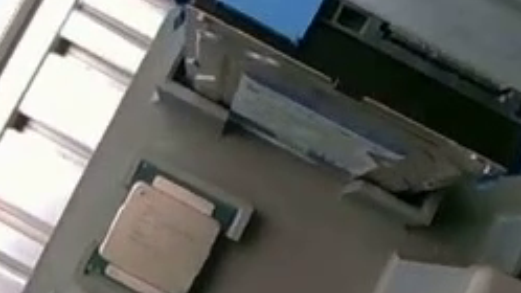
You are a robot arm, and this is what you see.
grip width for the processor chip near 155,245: 4 cm
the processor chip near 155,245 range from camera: 36 cm
